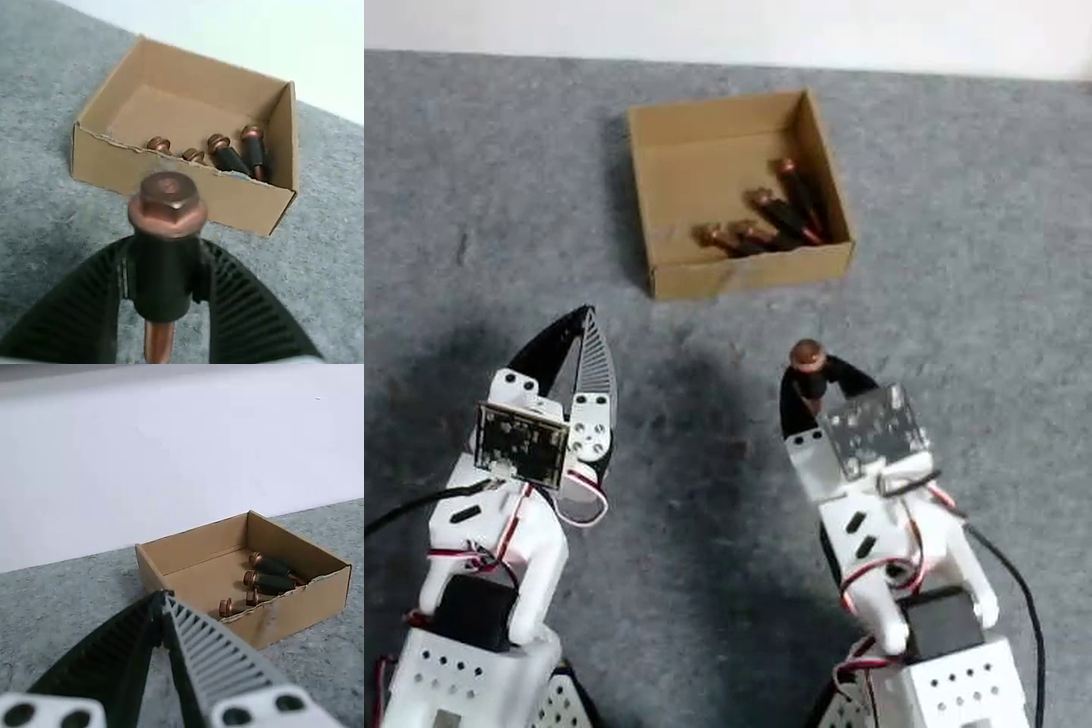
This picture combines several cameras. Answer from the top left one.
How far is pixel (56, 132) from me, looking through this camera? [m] The depth is 0.318 m.
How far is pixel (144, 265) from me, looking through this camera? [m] The depth is 0.108 m.
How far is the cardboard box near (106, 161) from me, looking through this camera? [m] The depth is 0.265 m.
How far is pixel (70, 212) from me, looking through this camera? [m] The depth is 0.264 m.
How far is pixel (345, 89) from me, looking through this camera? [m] The depth is 0.426 m.
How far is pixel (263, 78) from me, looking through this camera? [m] The depth is 0.365 m.
